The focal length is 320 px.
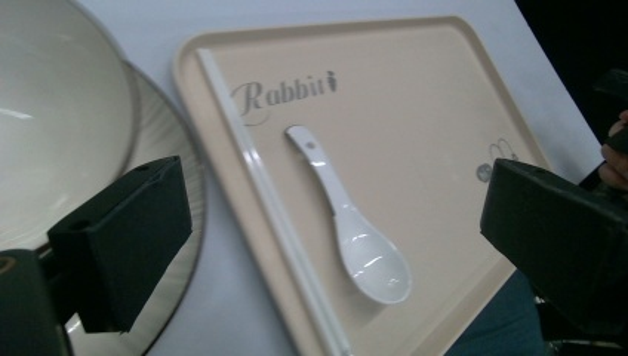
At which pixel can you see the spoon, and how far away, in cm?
(356, 236), 22.3 cm

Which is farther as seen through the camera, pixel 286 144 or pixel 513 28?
pixel 513 28

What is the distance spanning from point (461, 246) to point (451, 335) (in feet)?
0.26

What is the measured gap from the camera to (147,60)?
196 millimetres

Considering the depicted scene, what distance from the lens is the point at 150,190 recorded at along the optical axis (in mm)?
73

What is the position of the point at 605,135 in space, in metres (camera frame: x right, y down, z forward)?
(0.487, -0.069, 0.529)

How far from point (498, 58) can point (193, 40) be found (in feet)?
1.37

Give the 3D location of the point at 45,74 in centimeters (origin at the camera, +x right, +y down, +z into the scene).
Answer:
(-13.8, -5.3, 16.5)

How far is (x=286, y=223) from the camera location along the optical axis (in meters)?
0.20

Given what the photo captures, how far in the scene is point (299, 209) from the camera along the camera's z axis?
21.1 centimetres

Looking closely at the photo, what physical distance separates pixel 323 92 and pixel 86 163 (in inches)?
6.53

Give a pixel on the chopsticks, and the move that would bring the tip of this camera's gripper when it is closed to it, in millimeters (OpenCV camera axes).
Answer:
(259, 184), offset (-43, -2, 88)

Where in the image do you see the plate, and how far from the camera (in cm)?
(166, 141), 16.5 cm

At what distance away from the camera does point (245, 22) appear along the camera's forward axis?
0.24m

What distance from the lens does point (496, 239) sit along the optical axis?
89mm

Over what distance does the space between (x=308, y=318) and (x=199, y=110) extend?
0.470 ft

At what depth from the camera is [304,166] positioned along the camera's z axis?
224 mm

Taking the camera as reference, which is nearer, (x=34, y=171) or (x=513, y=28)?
(x=34, y=171)

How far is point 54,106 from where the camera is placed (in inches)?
6.43

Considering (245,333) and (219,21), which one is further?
(219,21)
